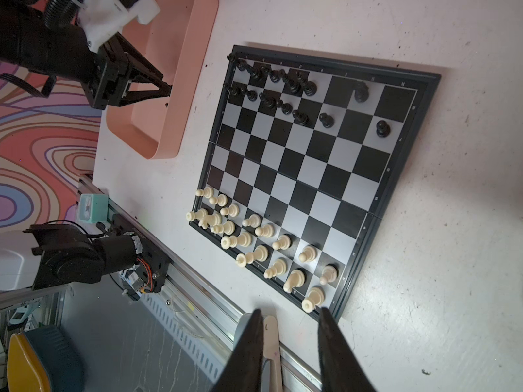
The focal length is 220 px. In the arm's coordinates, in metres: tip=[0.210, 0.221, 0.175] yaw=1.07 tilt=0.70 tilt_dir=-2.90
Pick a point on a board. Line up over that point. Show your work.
Board: at (311, 176)
Going straight down, the gripper lands at: (356, 253)
Offset right in the image ≈ -0.048 m
Offset up in the image ≈ 0.074 m
Image right, in the arm's axes = (cos(yaw), sin(yaw)) = (cos(1.07), sin(1.07)) = (0.480, 0.877)
Image up, in the arm's axes = (-sin(yaw), cos(yaw)) = (-0.877, 0.480)
Move = offset right * image right + offset up * image up = -0.048 * (0.480, 0.877) + 0.074 * (-0.877, 0.480) = (-0.088, -0.007) m
New position = tip + move = (0.210, 0.221) + (-0.088, -0.007) = (0.122, 0.214) m
Distance to move = sqrt((-0.088)^2 + (-0.007)^2) = 0.088 m
Already lined up (within 0.02 m)? 0.088 >= 0.02, so no
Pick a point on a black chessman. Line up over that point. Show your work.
Black chessman: at (285, 106)
Going straight down, the gripper lands at: (356, 253)
Offset right in the image ≈ -0.074 m
Offset up in the image ≈ 0.148 m
Image right, in the arm's axes = (cos(yaw), sin(yaw)) = (cos(1.07), sin(1.07)) = (0.480, 0.877)
Image up, in the arm's axes = (-sin(yaw), cos(yaw)) = (-0.877, 0.480)
Move = offset right * image right + offset up * image up = -0.074 * (0.480, 0.877) + 0.148 * (-0.877, 0.480) = (-0.165, 0.006) m
New position = tip + move = (0.210, 0.221) + (-0.165, 0.006) = (0.045, 0.227) m
Distance to move = sqrt((-0.165)^2 + 0.006^2) = 0.165 m
Already lined up (within 0.02 m)? 0.165 >= 0.02, so no
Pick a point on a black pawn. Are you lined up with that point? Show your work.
Black pawn: at (383, 129)
Going straight down, the gripper lands at: (356, 253)
Offset right in the image ≈ 0.026 m
Offset up in the image ≈ 0.110 m
Image right, in the arm's axes = (cos(yaw), sin(yaw)) = (cos(1.07), sin(1.07)) = (0.480, 0.877)
Image up, in the arm's axes = (-sin(yaw), cos(yaw)) = (-0.877, 0.480)
Move = offset right * image right + offset up * image up = 0.026 * (0.480, 0.877) + 0.110 * (-0.877, 0.480) = (-0.084, 0.076) m
New position = tip + move = (0.210, 0.221) + (-0.084, 0.076) = (0.126, 0.297) m
Distance to move = sqrt((-0.084)^2 + 0.076^2) = 0.113 m
Lined up (within 0.02 m)? 0.113 >= 0.02, so no
